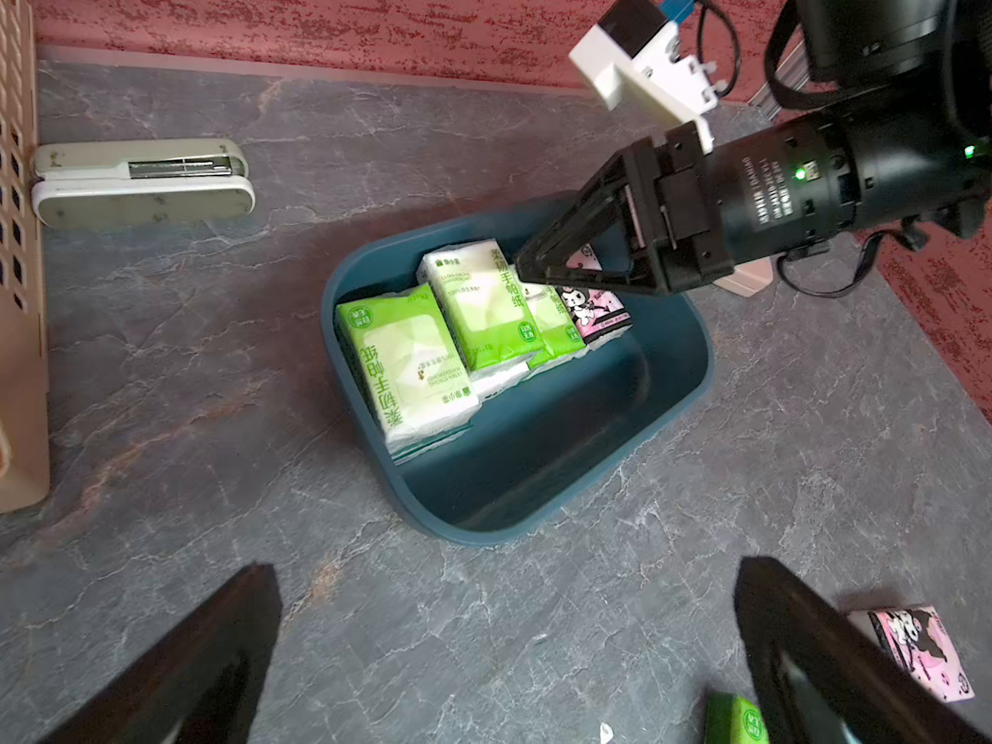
> How wide is the stapler at 143,183, so I know how far to open the claw? Round it. Spell it out.
Five centimetres.
> Could you estimate how far the stapler at 143,183 is from the camera? Round it. Spell it out.
Twenty-seven centimetres.
